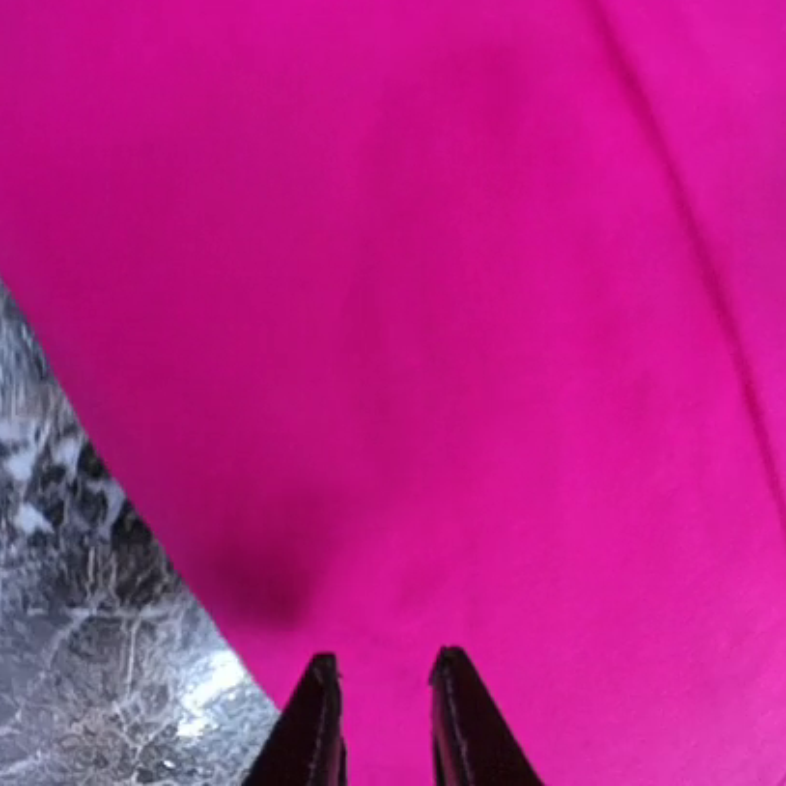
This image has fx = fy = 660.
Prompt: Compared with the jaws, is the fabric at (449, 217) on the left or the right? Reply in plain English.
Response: With respect to the fingers, the fabric at (449, 217) is located on the right.

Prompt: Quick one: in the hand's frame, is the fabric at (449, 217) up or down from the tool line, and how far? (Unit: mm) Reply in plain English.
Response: The gripper's vertical error to the fabric at (449, 217), expressed in its own frame, is 55 millimetres up.

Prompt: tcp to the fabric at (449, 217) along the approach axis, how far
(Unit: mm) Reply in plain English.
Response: Along the tool axis, the fabric at (449, 217) sits beyond the tool tip by 61 millimetres.

